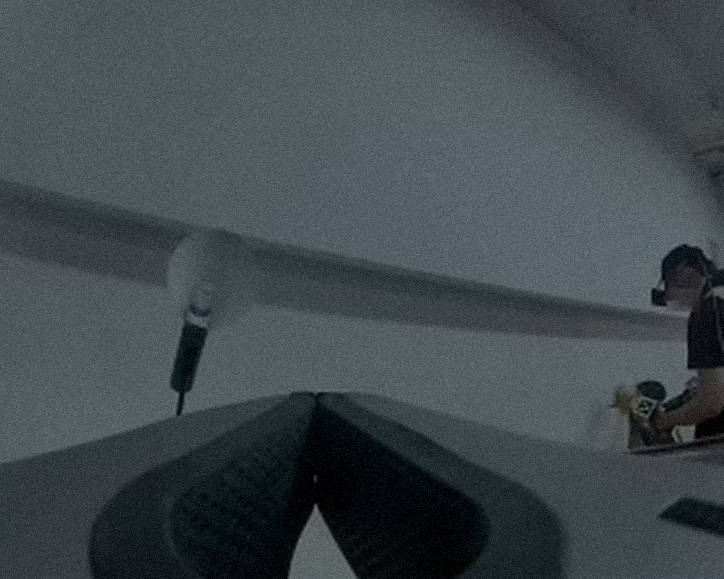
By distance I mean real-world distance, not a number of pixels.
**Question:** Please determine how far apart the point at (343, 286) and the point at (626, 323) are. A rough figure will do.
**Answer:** 1.9m

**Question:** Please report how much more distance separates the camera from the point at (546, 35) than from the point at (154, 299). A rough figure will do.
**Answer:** 1.0m

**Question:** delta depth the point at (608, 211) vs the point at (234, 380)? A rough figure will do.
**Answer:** 0.9m

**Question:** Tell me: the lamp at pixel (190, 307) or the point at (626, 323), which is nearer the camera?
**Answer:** the lamp at pixel (190, 307)

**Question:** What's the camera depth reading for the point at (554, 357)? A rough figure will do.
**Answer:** 1.7m

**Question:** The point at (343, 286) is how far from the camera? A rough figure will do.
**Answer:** 1.2m

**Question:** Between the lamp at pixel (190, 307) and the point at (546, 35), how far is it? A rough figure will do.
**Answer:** 2.4m

